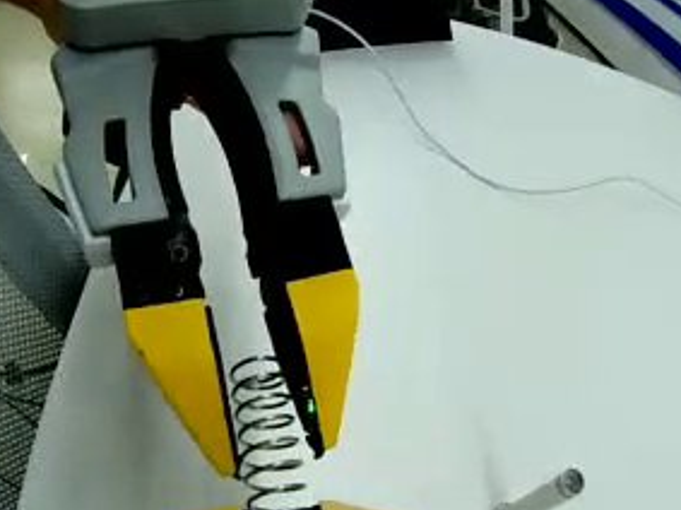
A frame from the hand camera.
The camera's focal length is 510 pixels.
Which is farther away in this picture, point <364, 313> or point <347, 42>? point <347, 42>
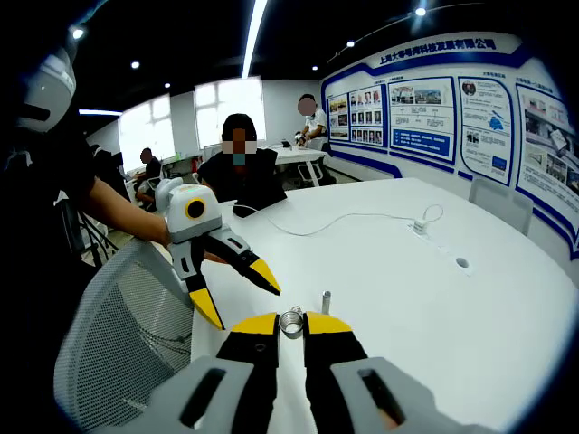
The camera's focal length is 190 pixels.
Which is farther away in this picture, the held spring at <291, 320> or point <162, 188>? point <162, 188>
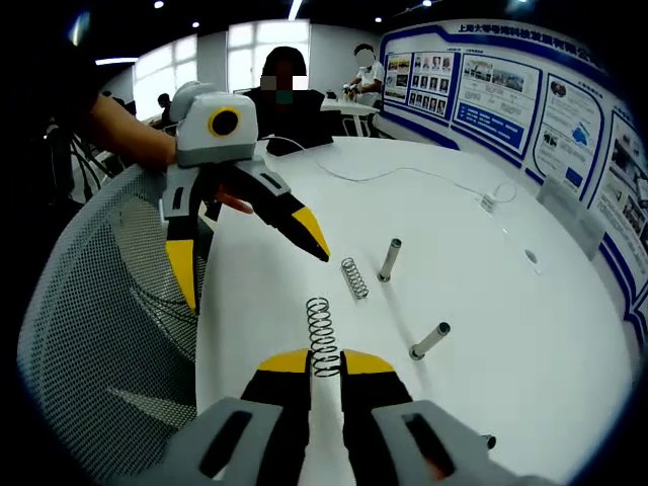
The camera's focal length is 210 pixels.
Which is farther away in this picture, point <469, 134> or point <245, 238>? point <469, 134>
